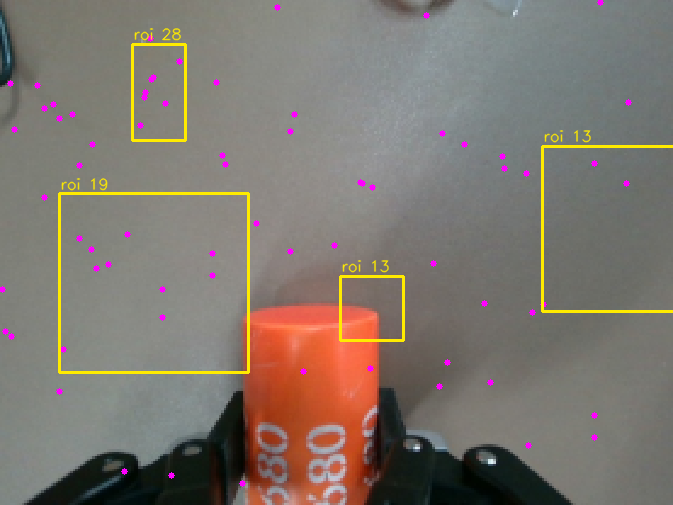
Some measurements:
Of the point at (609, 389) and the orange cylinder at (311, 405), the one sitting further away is the point at (609, 389).
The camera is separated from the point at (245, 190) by 16.1 centimetres.
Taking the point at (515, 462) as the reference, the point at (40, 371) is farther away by 5.9 centimetres.
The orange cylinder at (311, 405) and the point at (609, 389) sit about 12.2 centimetres from each other.
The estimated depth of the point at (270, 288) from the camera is 16.2 centimetres.
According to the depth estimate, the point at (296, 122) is 16.0 centimetres from the camera.
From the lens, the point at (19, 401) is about 16.5 centimetres away.
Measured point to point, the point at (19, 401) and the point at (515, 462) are 18.6 centimetres apart.
